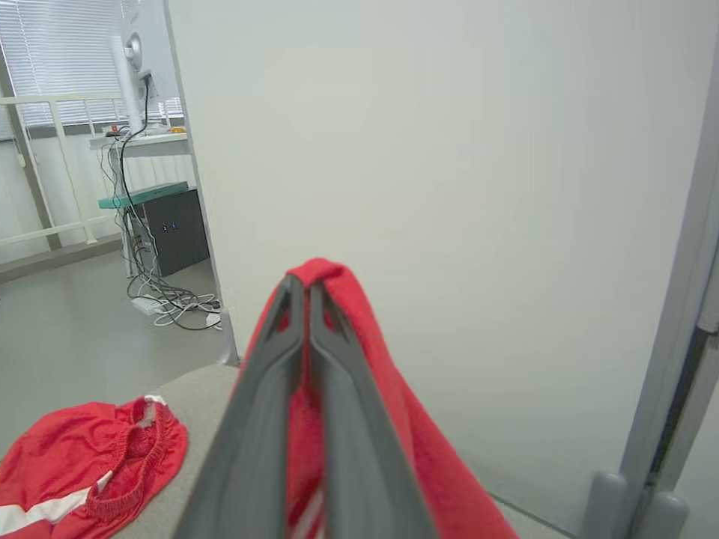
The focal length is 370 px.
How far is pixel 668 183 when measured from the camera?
1.425 feet

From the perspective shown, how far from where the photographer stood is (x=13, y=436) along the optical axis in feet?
3.12

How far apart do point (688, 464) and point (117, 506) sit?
69.3 centimetres

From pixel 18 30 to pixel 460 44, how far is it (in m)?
2.81

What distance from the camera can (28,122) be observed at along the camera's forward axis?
2.10 metres

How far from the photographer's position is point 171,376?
1192mm

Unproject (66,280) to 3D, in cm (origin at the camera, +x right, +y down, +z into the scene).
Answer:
(-190.7, 7.2, 214.7)

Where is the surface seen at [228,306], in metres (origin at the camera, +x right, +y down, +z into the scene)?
(-0.416, 0.117, 1.123)

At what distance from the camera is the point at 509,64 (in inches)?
19.15

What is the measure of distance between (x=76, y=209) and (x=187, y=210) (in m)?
1.13

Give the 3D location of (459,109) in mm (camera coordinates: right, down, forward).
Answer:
(140, -228, 540)

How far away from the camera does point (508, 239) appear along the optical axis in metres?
0.56

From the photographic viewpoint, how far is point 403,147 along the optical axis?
1.991ft

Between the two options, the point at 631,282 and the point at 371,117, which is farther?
the point at 371,117

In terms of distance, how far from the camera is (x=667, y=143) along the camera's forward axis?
42.4cm

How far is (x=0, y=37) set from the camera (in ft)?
5.94

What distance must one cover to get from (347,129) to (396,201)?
0.16 m

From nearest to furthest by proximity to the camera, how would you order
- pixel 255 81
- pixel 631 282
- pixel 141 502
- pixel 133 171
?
pixel 141 502 < pixel 631 282 < pixel 255 81 < pixel 133 171

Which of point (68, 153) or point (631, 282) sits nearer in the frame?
point (631, 282)

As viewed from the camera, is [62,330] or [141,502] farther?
[62,330]

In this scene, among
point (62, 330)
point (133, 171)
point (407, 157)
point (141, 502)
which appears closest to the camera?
point (141, 502)

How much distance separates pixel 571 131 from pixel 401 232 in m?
0.28

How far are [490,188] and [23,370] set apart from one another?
1.73 metres
